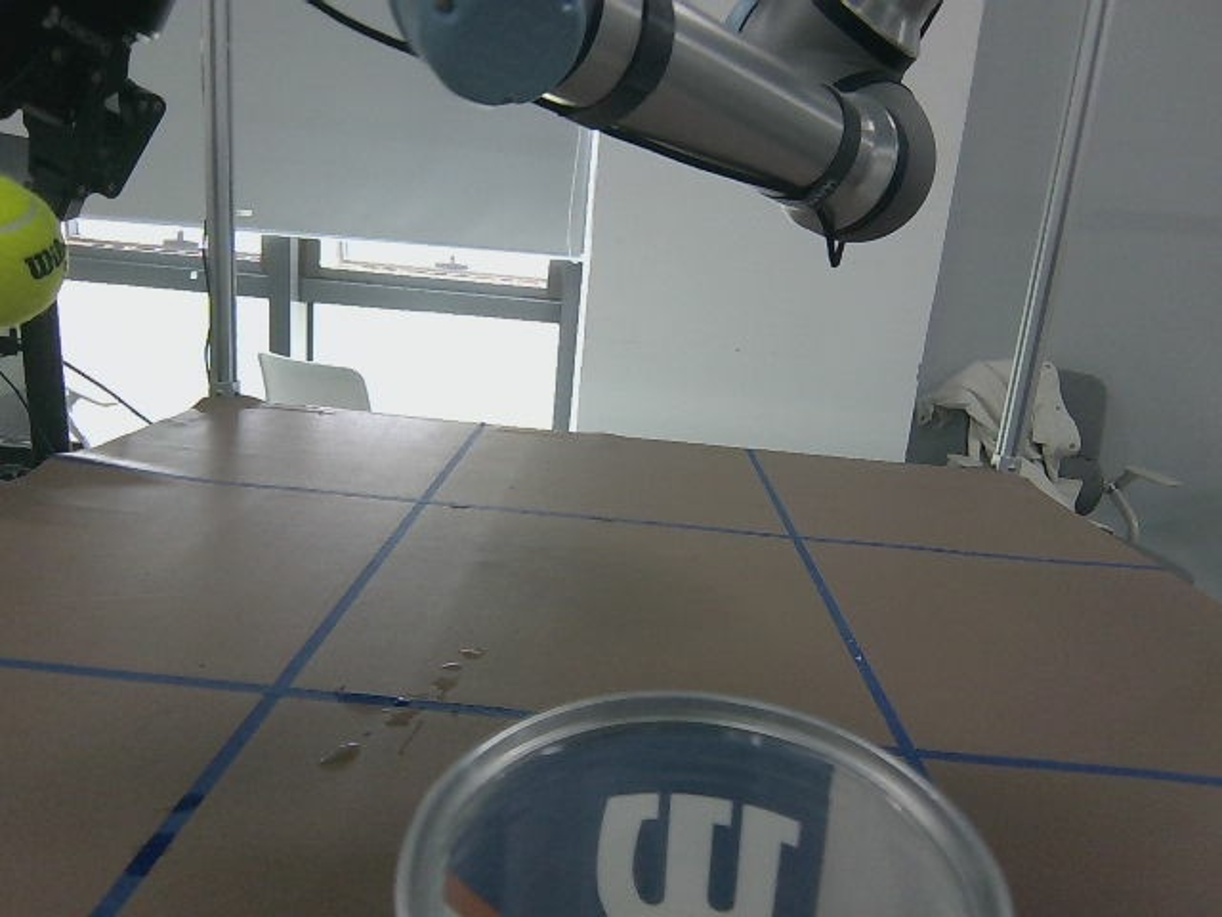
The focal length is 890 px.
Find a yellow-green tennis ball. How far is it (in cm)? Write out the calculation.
Location: (31, 237)
Opposite edges: (33, 193), (33, 316)
Apparent size = 316 − 193 = 123 px
True size ≈ 5.3 cm
Depth = focal length × true size ÷ apparent size = 890 × 5.3 ÷ 123 = 38.3 cm
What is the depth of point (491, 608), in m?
0.705
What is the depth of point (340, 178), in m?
2.429
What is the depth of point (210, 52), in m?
1.200
